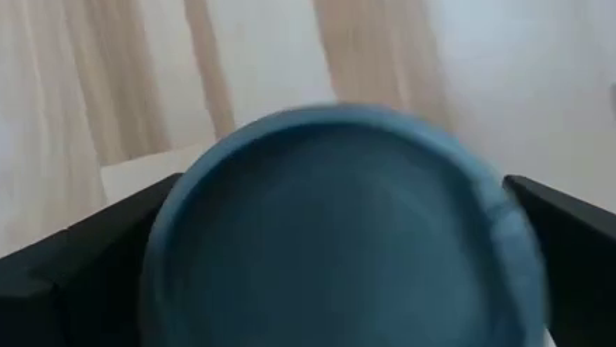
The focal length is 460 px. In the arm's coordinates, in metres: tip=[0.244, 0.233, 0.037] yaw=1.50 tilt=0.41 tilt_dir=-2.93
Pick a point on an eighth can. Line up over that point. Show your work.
Eighth can: at (344, 242)
Where the gripper would land: (356, 197)
Gap right in the picture ~ -0.002 m
Gap up in the picture ~ -0.005 m
Picture right, in the arm's axes = (cos(yaw), sin(yaw)) = (cos(1.50), sin(1.50)) = (0.071, 0.997)
Picture up, in the arm's axes = (-sin(yaw), cos(yaw)) = (-0.997, 0.071)
Move = gap right * picture right + gap up * picture up = -0.002 * (0.071, 0.997) + (-0.005) * (-0.997, 0.071) = (0.005, -0.002) m
Target = tip + move = (0.244, 0.233) + (0.005, -0.002) = (0.249, 0.231) m
Length of the move = sqrt(0.005**2 + (-0.002)**2) = 0.005 m
Lined up before moving (within 0.02 m)? 0.005 < 0.02, so yes
